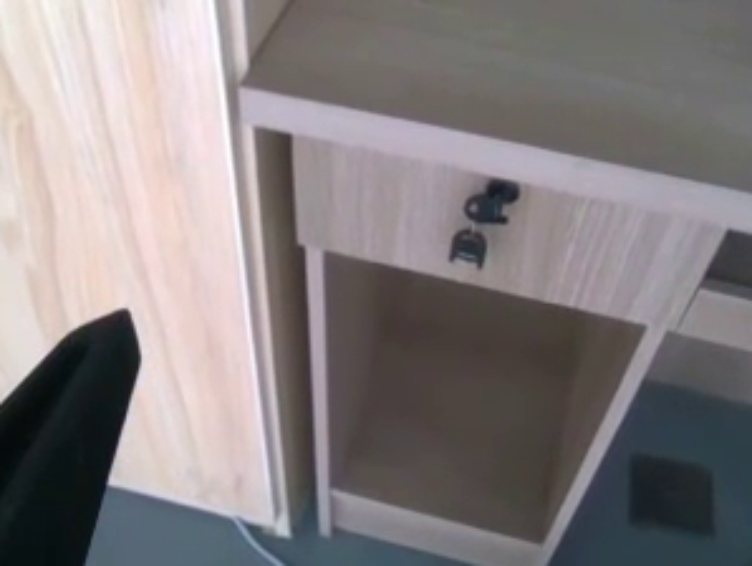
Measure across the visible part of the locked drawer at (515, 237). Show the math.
Physical size ≈ 24.6 cm
Edges: (295, 187), (655, 270)
Size in pixels = √((655 − 295)² + (270 − 187)²) = 369 px
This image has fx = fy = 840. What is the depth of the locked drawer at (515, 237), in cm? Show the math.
Depth = focal length × physical size / size in pixels = 840 × 24.6 / 369 = 56.0 cm
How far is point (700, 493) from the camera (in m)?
1.10
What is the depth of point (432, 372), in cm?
105.5
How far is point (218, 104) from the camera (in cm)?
51.3
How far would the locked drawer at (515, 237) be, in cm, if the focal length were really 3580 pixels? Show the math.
Depth = focal length × physical size / size in pixels = 3580 × 24.6 / 369 = 238.7 cm
